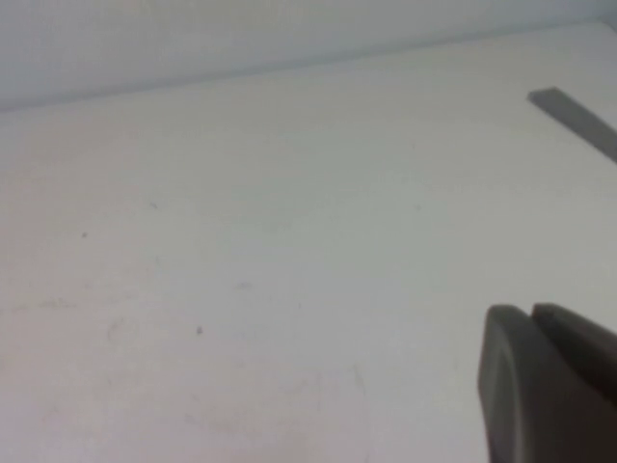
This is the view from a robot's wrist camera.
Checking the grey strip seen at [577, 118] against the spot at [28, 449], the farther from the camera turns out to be the grey strip seen at [577, 118].
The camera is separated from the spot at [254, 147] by 53 centimeters.
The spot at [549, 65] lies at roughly 58 centimeters from the camera.
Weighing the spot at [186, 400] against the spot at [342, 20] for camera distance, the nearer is the spot at [186, 400].
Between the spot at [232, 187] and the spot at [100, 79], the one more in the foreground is the spot at [232, 187].
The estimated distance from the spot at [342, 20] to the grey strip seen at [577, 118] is 25 centimeters.
